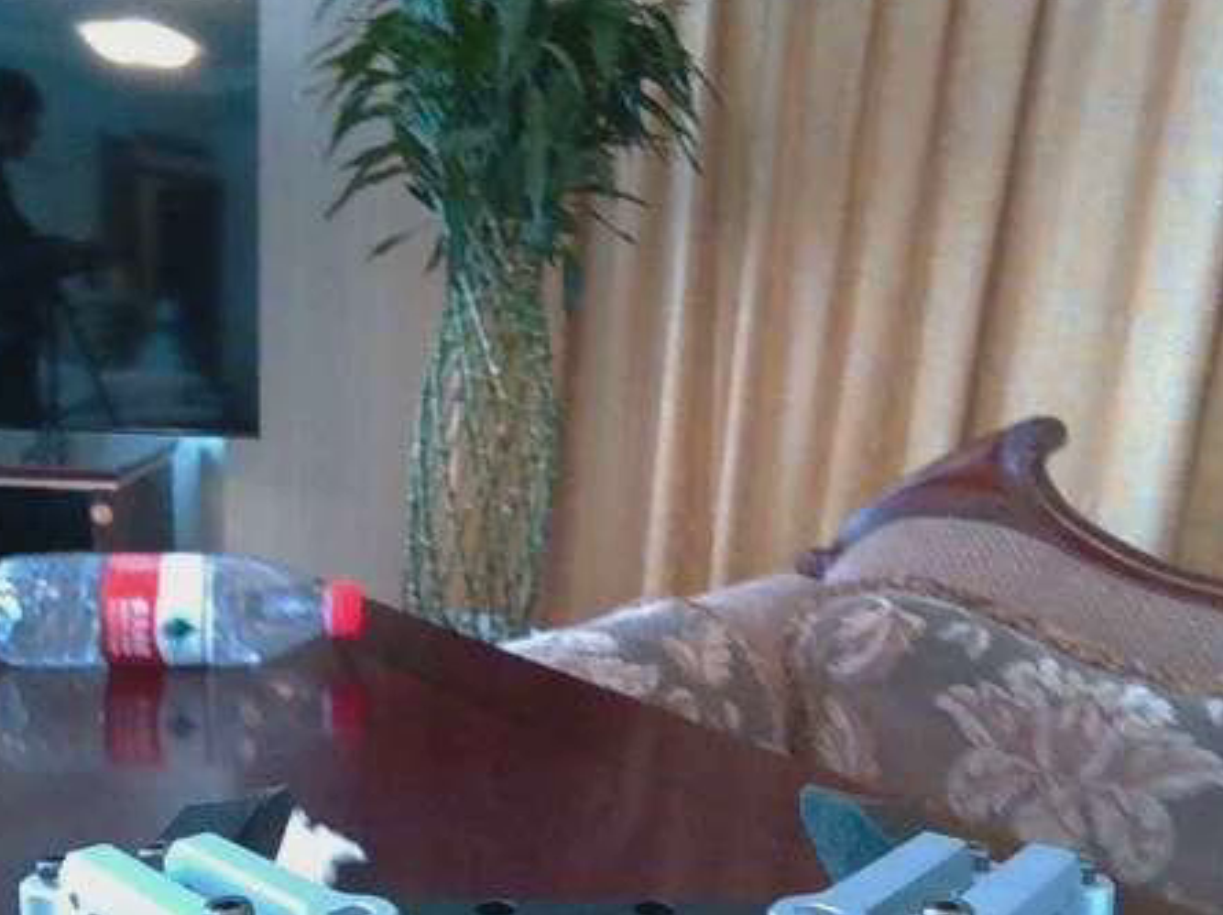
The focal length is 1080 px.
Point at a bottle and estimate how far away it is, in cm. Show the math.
Pixel: (59, 608)
Edge pixels: (173, 553), (173, 666)
Apparent size = 666 - 553 = 113 px
Real size ≈ 6.4 cm
Depth = focal length × real size / apparent size = 1080 × 6.4 / 113 = 61.2 cm
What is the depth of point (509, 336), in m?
2.094
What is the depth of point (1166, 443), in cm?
184.4
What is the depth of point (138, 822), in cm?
43.7
